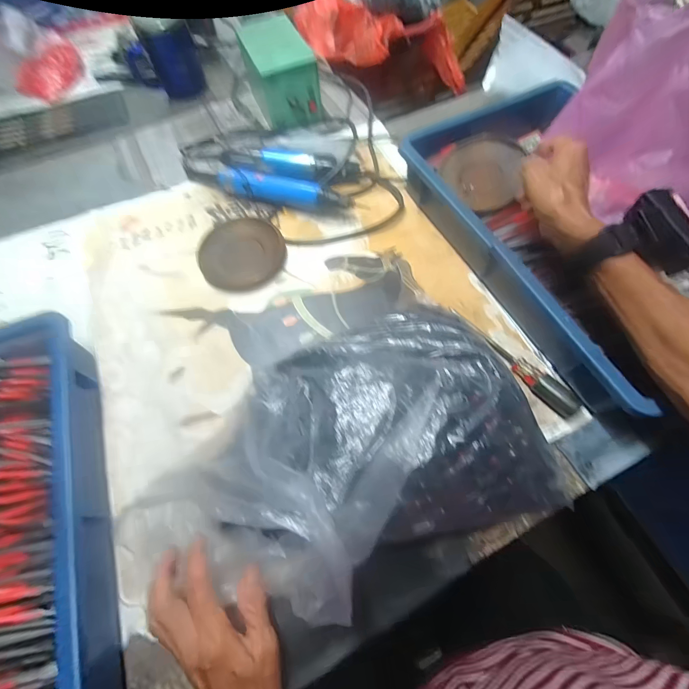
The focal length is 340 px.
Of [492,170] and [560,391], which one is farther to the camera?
[492,170]

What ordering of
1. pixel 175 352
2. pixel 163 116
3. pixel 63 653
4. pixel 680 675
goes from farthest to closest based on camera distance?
pixel 163 116
pixel 175 352
pixel 63 653
pixel 680 675

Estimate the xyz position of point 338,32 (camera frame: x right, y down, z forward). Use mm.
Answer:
(-12, -629, 686)

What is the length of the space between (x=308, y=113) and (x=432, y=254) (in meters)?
0.340

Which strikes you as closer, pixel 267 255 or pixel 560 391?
pixel 560 391

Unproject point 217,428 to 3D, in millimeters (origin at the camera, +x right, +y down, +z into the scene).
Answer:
(-137, 91, 372)

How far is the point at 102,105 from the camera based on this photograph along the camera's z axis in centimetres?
65.5

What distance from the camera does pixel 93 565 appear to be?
0.286 m

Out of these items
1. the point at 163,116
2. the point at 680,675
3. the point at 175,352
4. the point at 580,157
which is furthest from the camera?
the point at 163,116

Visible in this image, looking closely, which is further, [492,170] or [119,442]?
[492,170]

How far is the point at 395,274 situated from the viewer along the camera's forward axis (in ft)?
1.508

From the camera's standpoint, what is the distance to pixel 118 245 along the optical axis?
49.7cm

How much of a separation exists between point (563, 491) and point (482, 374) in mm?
137

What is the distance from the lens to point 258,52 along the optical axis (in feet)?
1.713

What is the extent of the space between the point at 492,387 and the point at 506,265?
0.149m

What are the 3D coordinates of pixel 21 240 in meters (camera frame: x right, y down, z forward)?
(-0.479, -0.155, 0.508)

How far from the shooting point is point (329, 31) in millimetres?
663

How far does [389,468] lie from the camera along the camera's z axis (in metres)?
0.269

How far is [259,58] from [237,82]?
6.86 inches

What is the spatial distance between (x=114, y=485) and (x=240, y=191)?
41.1 cm

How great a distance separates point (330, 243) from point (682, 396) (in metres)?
0.402

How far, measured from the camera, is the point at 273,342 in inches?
16.68

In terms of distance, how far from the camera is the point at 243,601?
0.871 ft
